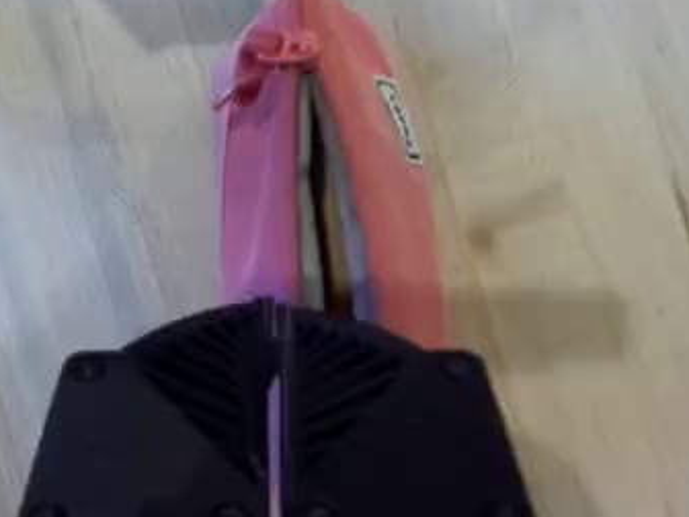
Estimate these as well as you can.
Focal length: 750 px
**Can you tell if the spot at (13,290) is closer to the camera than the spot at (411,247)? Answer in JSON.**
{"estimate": false}

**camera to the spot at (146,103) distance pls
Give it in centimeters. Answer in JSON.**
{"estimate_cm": 33.3}

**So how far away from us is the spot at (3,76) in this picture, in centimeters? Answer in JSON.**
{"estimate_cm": 33.1}

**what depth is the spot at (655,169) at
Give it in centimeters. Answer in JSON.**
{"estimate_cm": 33.6}

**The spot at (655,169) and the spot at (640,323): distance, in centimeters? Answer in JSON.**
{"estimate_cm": 6.6}

